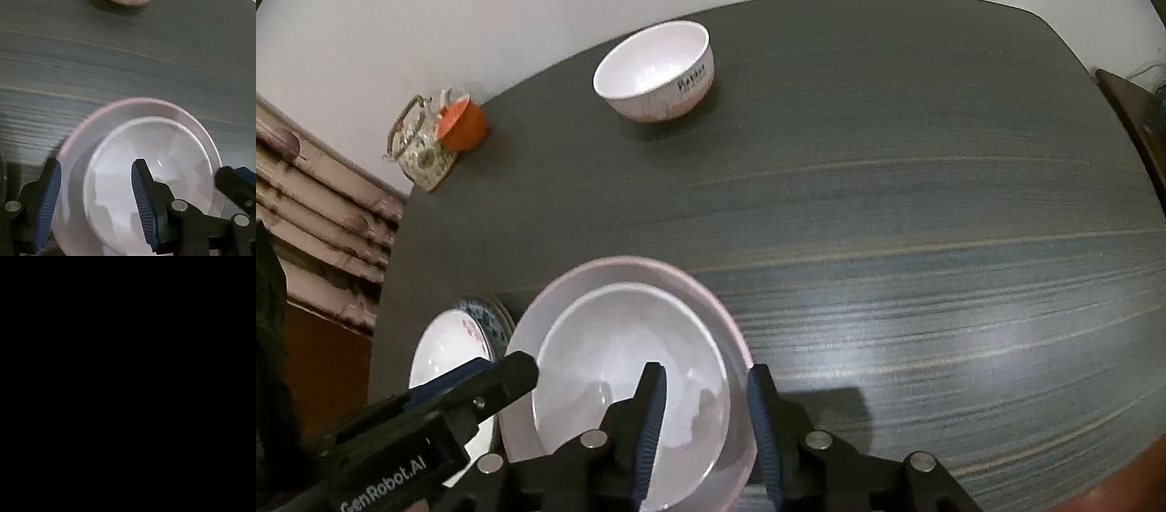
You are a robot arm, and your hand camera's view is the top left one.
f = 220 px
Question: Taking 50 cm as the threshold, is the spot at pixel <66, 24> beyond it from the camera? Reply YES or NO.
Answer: NO

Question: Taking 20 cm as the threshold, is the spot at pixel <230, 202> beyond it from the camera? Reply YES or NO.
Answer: YES

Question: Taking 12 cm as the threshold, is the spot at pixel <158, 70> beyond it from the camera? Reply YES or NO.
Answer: YES

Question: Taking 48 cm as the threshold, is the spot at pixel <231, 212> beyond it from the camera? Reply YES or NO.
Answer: NO

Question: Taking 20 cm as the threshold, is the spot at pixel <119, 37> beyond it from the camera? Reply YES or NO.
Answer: YES

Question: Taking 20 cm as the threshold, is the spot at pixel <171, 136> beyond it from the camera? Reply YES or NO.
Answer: NO

